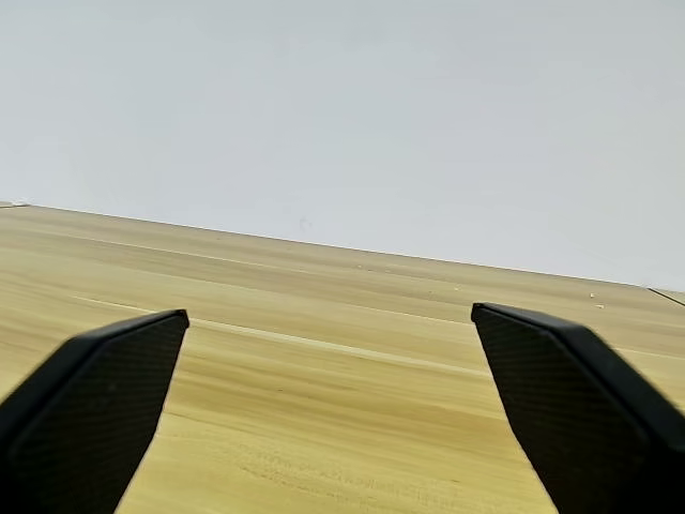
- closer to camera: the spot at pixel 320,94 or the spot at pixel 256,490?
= spot at pixel 256,490
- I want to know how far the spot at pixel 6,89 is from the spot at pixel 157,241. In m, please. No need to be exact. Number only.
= 0.47
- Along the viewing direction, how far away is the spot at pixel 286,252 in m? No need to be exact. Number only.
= 0.55
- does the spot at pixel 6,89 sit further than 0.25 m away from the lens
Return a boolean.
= true
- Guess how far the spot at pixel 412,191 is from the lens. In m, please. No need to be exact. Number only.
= 0.53
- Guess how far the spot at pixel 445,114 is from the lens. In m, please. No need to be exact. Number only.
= 0.48
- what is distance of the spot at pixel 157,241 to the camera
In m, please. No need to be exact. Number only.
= 0.55
